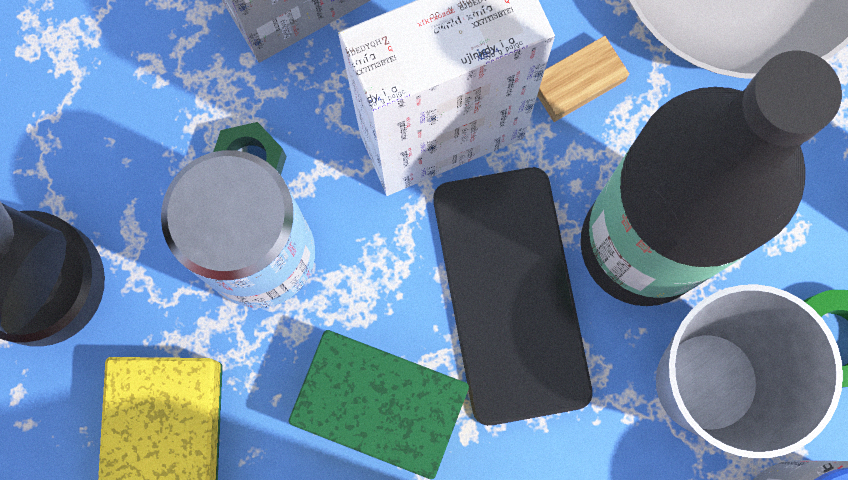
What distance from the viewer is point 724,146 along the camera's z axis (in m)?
0.46

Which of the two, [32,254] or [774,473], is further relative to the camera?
[774,473]

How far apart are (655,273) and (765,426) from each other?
0.12m

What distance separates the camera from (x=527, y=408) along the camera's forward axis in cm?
68.4

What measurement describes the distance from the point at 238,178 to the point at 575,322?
0.724 feet

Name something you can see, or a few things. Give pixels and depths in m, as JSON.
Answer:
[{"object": "box", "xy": [444, 82], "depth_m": 0.541}, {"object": "block", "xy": [581, 78], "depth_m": 0.711}]

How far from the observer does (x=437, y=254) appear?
2.325ft

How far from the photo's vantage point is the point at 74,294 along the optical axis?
2.199 feet

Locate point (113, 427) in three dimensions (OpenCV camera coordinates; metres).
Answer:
(-0.172, 0.104, 0.663)

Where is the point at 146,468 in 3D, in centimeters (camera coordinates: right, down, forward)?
(-15.3, 12.6, 65.9)

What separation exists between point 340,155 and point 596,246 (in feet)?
0.55

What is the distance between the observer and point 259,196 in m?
0.59

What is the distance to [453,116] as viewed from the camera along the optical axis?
1.980ft

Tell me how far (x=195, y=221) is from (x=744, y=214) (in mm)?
263

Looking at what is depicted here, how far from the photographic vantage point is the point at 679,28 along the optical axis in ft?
2.37

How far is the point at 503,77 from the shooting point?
1.881 feet

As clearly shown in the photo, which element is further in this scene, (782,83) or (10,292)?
(10,292)

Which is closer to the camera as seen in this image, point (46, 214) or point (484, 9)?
point (484, 9)
